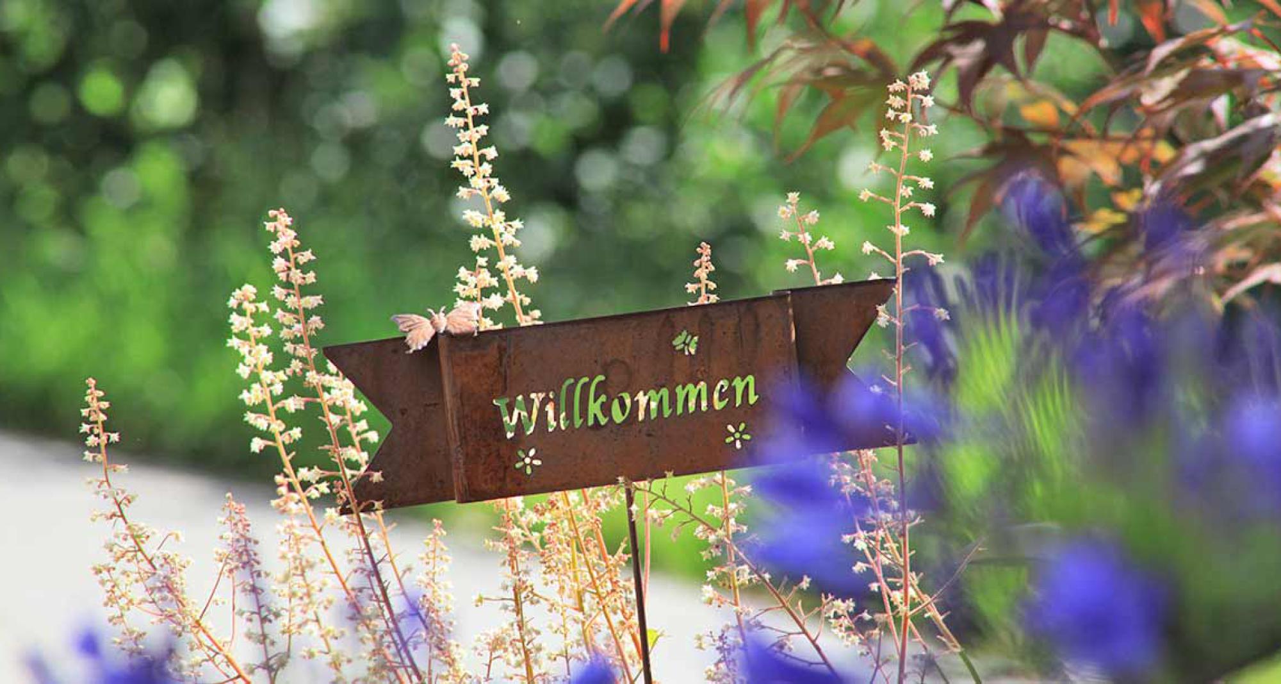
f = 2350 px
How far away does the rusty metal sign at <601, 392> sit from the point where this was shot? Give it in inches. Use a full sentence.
Along the camera's viewing axis, the rusty metal sign at <601, 392> is 56 in out.

